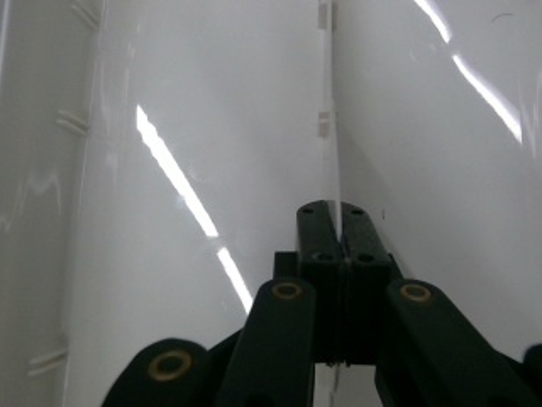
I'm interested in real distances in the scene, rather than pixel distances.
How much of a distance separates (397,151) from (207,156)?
89mm

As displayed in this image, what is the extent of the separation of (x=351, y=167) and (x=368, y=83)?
41 millimetres

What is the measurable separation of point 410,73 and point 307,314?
14.4 centimetres

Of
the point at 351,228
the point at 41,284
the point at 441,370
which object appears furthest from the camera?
the point at 41,284

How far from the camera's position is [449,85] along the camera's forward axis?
16.7 cm

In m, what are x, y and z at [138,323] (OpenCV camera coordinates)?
(-0.059, 0.053, 0.167)

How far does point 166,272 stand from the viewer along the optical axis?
17.1cm

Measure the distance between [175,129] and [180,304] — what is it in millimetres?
82

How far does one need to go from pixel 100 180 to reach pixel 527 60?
0.210 meters

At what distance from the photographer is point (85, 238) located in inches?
6.97

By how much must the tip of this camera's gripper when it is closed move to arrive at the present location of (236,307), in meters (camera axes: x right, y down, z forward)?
(-0.031, 0.040, 0.055)

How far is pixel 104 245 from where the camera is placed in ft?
0.576

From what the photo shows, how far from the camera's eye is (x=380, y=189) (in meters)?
0.167

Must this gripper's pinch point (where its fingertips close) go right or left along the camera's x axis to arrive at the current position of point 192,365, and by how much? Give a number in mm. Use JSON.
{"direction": "left", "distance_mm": 27}

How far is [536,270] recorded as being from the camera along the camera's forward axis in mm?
151

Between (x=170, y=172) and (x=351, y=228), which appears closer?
(x=351, y=228)

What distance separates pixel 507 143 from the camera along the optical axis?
0.162m

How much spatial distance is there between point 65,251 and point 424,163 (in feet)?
0.555

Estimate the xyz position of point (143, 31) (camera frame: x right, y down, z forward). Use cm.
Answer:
(-6.4, -8.6, 18.8)

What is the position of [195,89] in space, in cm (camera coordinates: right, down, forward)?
(-3.6, -5.6, 18.1)

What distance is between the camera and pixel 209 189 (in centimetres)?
17.5

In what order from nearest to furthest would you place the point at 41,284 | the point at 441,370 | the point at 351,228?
the point at 441,370 → the point at 351,228 → the point at 41,284

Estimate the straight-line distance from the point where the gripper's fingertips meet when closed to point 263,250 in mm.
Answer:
63

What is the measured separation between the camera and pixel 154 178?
17.8 cm

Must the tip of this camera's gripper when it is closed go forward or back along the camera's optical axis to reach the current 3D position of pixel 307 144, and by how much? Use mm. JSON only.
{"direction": "forward", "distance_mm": 61}

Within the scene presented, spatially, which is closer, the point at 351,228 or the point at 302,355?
the point at 302,355

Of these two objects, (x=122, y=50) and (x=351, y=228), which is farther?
(x=122, y=50)
